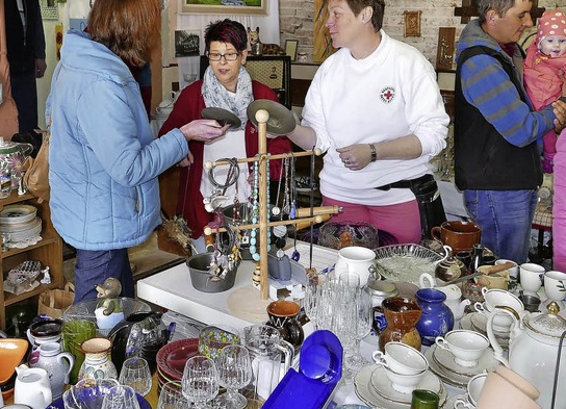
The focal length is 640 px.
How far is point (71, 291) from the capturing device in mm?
3485

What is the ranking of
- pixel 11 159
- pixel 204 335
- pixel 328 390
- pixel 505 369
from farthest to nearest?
pixel 11 159, pixel 204 335, pixel 328 390, pixel 505 369

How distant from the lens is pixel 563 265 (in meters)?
2.25

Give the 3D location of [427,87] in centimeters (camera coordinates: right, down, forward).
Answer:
(56, -45, 246)

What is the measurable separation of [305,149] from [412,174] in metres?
0.45

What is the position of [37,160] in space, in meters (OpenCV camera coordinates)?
(-1.20, -0.21, 3.14)

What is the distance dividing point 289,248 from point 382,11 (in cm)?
99

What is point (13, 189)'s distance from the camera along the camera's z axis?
3299 mm

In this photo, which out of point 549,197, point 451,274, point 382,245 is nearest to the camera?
point 451,274

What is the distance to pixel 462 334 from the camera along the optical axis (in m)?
1.58

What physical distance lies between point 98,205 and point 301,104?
14.2 ft

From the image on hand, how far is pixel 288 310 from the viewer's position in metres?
1.71

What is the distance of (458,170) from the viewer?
2703 millimetres

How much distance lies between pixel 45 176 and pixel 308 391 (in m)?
2.27

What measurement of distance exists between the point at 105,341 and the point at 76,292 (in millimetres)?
1070

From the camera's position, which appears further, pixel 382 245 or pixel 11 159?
pixel 11 159

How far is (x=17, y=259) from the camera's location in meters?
3.72

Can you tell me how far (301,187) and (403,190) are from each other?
2.67m

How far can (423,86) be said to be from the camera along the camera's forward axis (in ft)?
8.06

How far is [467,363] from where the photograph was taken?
5.01ft

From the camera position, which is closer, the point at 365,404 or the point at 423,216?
the point at 365,404

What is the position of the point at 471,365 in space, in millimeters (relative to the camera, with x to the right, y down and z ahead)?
(454, 387, 1525)

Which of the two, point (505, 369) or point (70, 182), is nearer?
point (505, 369)
